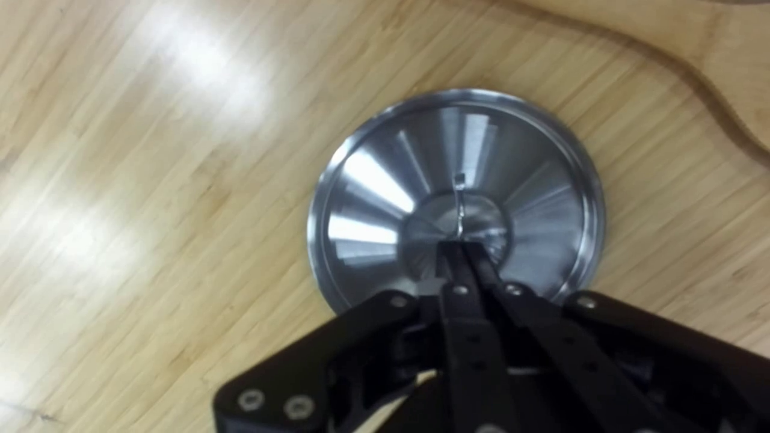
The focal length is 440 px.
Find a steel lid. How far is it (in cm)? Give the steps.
Pixel: (464, 139)
Opposite edges: (311, 205), (601, 190)
Span in the image = sqrt((601 - 311)^2 + (205 - 190)^2) = 290 px
True span ≈ 11.4 cm
Depth = focal length * true span / span in the image = 440 * 11.4 / 290 = 17.3 cm
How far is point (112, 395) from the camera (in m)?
0.213
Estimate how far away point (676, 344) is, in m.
0.102
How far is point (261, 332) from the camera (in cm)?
20.1
